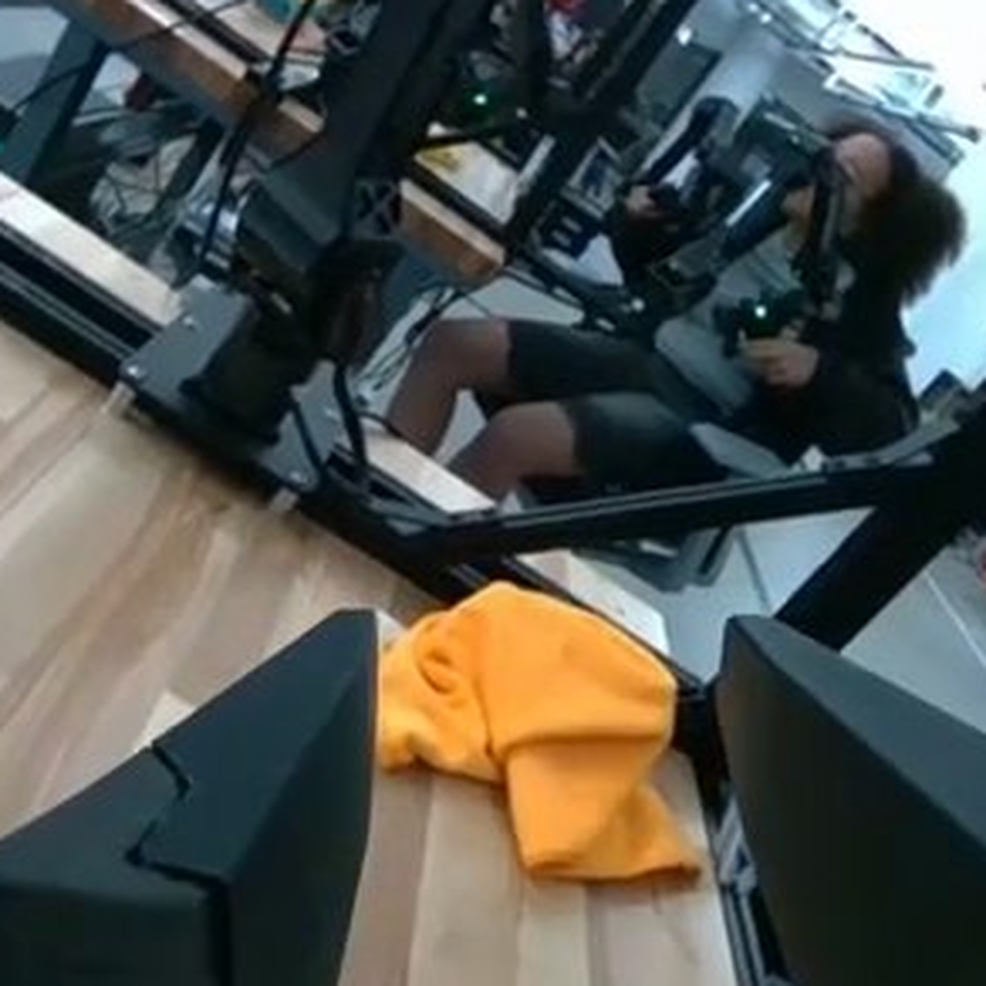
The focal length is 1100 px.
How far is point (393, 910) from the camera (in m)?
0.439
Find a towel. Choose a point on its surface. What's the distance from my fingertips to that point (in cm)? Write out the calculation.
Where the fingertips would meet: pixel (571, 670), depth ≈ 11.0 cm
Towel: pixel (525, 693), depth ≈ 55.5 cm
Forward = object depth − fingertip depth = 55.5 − 11.0 = 44.5 cm
Right of the fingertips ≈ 1.8 cm
Down from the fingertips ≈ 9.0 cm
Straight-line distance = √(forward² + right² + down²) = √(44.5² + 1.8² + 9.0²) = 45.4 cm
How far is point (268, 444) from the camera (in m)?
0.635
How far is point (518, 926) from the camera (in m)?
0.477
